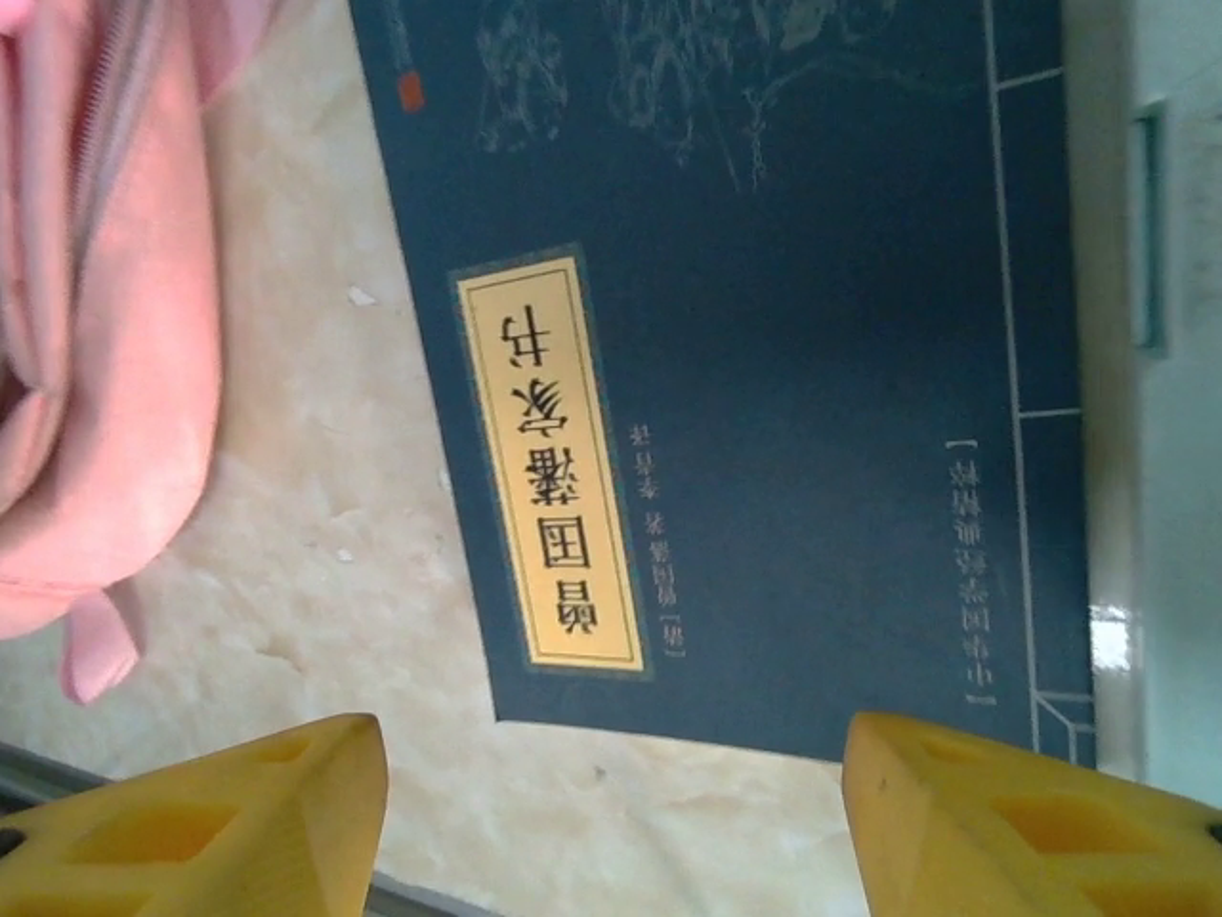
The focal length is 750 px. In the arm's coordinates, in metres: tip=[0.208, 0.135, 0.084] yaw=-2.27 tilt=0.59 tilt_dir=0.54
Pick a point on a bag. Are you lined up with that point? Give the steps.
Bag: pixel (107, 258)
Where the gripper would land: (787, 574)
Offset right in the picture ≈ -0.179 m
Offset up in the picture ≈ 0.061 m
Picture right, in the arm's axes = (cos(yaw), sin(yaw)) = (cos(-2.27), sin(-2.27)) = (-0.644, -0.765)
Picture up, in the arm's axes = (-sin(yaw), cos(yaw)) = (0.765, -0.644)
Move = offset right * picture right + offset up * picture up = -0.179 * (-0.644, -0.765) + 0.061 * (0.765, -0.644) = (0.162, 0.098) m
New position = tip + move = (0.208, 0.135) + (0.162, 0.098) = (0.370, 0.233) m
Length of the move = sqrt(0.162^2 + 0.098^2) = 0.189 m
Lined up (within 0.02 m)? 0.189 >= 0.02, so no
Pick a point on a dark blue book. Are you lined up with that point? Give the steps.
Dark blue book: pixel (736, 249)
Where the gripper would land: (787, 574)
Offset right in the picture ≈ -0.012 m
Offset up in the picture ≈ 0.061 m
Picture right, in the arm's axes = (cos(yaw), sin(yaw)) = (cos(-2.27), sin(-2.27)) = (-0.644, -0.765)
Picture up, in the arm's axes = (-sin(yaw), cos(yaw)) = (0.765, -0.644)
Move = offset right * picture right + offset up * picture up = -0.012 * (-0.644, -0.765) + 0.061 * (0.765, -0.644) = (0.054, -0.030) m
New position = tip + move = (0.208, 0.135) + (0.054, -0.030) = (0.262, 0.105) m
Length of the move = sqrt(0.054^2 + (-0.030)^2) = 0.062 m
Lined up (within 0.02 m)? 0.062 >= 0.02, so no
